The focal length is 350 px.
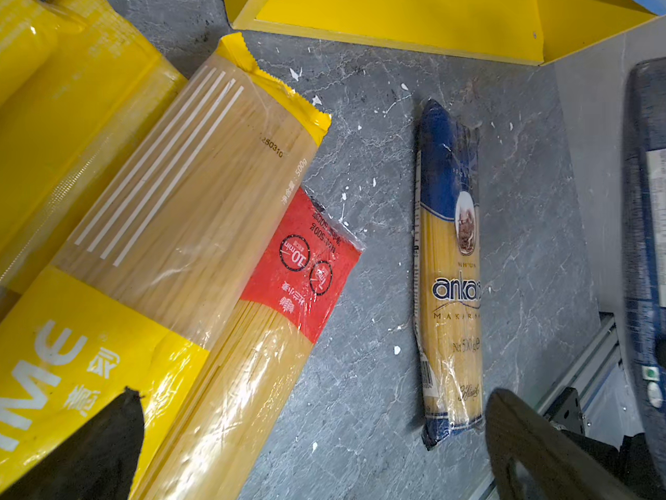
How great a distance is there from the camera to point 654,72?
26.2 centimetres

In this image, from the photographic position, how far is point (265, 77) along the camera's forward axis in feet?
0.674

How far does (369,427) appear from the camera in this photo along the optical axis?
0.288 m

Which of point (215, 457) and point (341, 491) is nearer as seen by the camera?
point (215, 457)

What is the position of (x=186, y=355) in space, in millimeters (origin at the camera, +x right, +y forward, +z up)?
(-67, 160, -44)

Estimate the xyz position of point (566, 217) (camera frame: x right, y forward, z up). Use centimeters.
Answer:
(35.7, 55.1, 5.0)

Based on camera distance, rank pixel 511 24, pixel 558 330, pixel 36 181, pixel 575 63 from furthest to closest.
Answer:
pixel 575 63
pixel 558 330
pixel 511 24
pixel 36 181

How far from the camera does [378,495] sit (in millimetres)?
292

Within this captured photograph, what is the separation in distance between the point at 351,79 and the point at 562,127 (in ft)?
1.475

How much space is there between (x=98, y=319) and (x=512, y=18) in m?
0.549

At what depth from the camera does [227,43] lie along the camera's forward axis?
0.652 feet

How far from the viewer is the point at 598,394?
0.575 meters

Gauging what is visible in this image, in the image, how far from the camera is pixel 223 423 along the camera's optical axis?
18.5 centimetres

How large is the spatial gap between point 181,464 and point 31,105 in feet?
0.533

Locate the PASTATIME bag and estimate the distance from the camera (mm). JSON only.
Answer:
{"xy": [34, 383], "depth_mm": 125}

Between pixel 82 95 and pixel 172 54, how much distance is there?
0.230 ft

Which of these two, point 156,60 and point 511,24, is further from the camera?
point 511,24

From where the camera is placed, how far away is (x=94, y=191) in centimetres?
15.1
